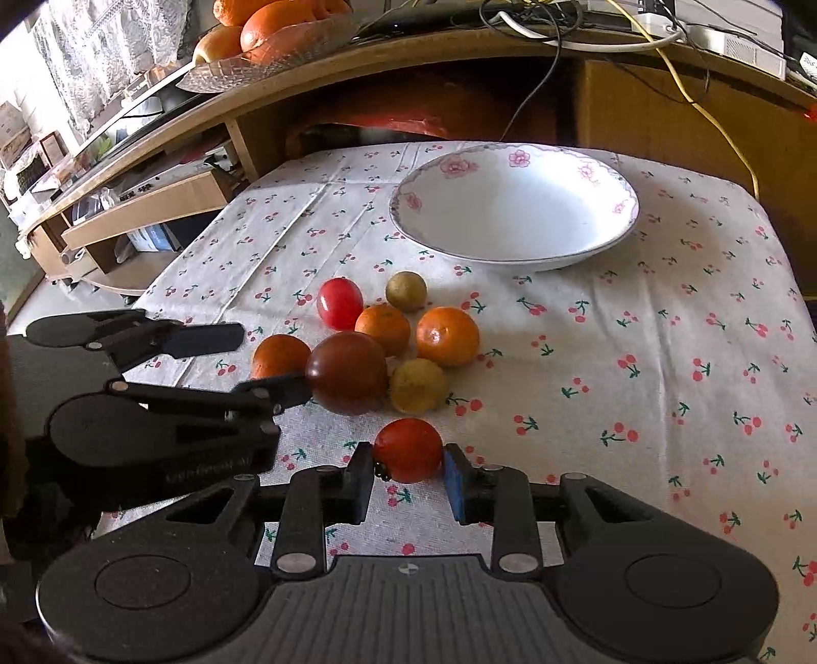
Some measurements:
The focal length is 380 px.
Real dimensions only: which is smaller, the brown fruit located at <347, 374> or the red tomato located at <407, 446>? red tomato
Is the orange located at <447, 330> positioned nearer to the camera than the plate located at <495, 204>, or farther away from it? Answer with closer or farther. closer
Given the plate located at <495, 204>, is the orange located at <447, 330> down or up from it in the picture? down
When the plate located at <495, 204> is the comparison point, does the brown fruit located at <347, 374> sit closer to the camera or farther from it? closer
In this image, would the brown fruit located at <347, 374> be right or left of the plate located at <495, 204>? left
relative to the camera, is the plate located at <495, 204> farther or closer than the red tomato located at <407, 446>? farther
